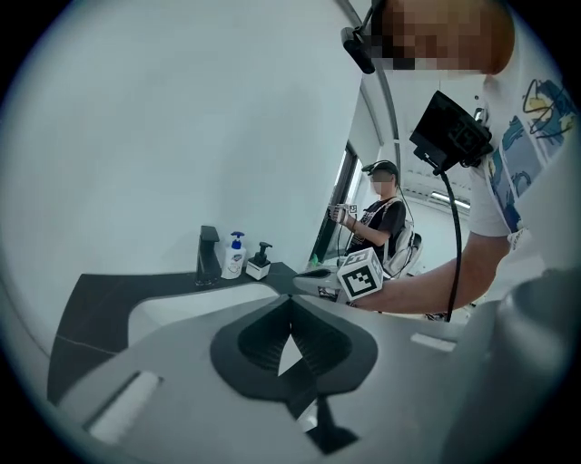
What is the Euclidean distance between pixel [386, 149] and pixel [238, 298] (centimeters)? Straight line: 282.3 cm.
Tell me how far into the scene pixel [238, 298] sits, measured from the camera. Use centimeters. The depth is 39.9 cm.
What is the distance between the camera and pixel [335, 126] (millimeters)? It's about 638 mm away.
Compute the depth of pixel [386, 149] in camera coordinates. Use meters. 1.861 m or so.
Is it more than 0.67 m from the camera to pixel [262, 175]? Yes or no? No
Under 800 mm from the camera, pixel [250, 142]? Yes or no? Yes
